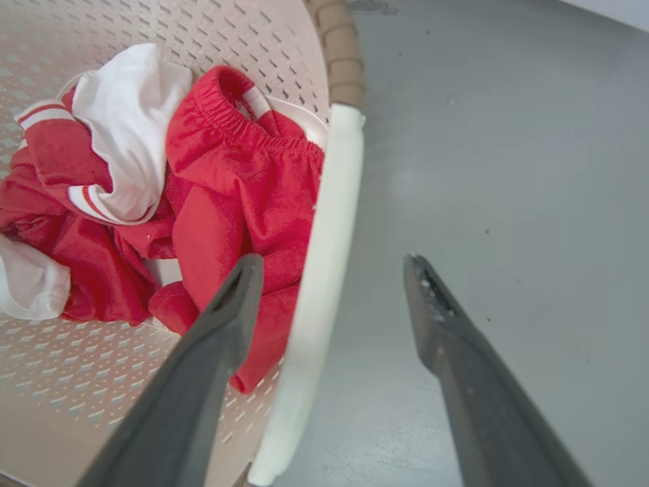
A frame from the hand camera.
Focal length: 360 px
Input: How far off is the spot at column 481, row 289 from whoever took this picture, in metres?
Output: The distance between the lens and the spot at column 481, row 289 is 0.260 m.
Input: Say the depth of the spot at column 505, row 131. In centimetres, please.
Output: Relative to the camera, the spot at column 505, row 131 sits at a depth of 24.8 cm.
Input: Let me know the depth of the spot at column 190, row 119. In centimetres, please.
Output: The range from the camera to the spot at column 190, row 119 is 21.6 cm.
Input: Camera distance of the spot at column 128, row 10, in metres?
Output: From the lens, the spot at column 128, row 10 is about 0.207 m away.
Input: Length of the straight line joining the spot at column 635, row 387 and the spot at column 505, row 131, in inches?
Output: Straight-line distance, the spot at column 635, row 387 to the spot at column 505, row 131: 8.3 in.
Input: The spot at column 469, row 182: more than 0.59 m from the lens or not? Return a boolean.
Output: False
